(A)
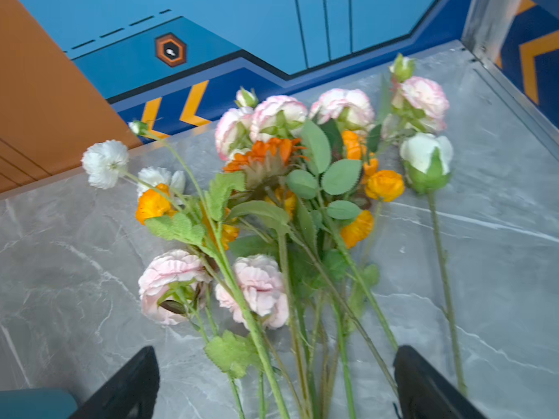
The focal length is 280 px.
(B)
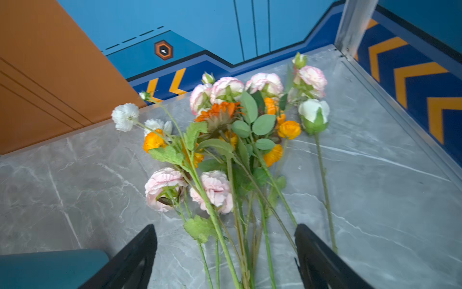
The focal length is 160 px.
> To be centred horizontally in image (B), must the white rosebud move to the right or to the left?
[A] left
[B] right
B
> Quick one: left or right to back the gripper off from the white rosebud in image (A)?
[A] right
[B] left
A
